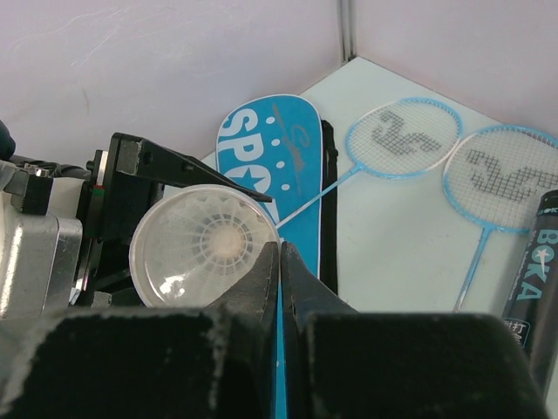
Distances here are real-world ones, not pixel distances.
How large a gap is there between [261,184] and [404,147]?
11.48 inches

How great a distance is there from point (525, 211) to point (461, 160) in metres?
0.14

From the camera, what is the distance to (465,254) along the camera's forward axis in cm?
52.7

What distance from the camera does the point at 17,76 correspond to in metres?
0.54

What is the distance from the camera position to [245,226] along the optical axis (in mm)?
160

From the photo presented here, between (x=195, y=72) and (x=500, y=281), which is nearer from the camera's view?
(x=500, y=281)

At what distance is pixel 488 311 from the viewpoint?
475mm

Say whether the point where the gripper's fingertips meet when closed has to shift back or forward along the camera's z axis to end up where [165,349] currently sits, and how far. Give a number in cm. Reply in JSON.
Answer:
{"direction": "back", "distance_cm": 11.8}

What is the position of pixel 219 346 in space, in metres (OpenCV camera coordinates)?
(-0.006, 0.013, 0.034)

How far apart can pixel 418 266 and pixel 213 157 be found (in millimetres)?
489

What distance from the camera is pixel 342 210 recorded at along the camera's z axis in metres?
0.62

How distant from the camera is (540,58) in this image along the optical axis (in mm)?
550

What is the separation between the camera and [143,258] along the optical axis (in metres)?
0.15

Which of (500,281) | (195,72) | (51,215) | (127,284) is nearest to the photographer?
(51,215)

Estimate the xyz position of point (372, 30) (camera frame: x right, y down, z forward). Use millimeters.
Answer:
(213, -429, 802)

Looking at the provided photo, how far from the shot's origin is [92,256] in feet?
0.62

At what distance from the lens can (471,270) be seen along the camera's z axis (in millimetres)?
510

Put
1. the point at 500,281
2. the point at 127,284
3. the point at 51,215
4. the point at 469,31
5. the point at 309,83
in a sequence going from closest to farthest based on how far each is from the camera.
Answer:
1. the point at 51,215
2. the point at 127,284
3. the point at 500,281
4. the point at 469,31
5. the point at 309,83

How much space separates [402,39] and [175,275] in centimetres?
78.5

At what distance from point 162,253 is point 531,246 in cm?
49.3

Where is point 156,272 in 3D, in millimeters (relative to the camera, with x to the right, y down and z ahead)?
(-58, 28, 155)

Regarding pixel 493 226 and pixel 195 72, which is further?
pixel 195 72

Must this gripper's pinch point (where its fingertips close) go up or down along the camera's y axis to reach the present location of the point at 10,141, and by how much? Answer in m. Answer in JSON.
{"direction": "up", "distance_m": 0.060}

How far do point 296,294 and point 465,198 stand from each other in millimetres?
579

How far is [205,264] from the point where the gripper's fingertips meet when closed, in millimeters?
38

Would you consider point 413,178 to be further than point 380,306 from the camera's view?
Yes

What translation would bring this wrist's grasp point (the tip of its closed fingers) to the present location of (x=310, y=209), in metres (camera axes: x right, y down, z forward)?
(0.052, -0.020, 0.474)
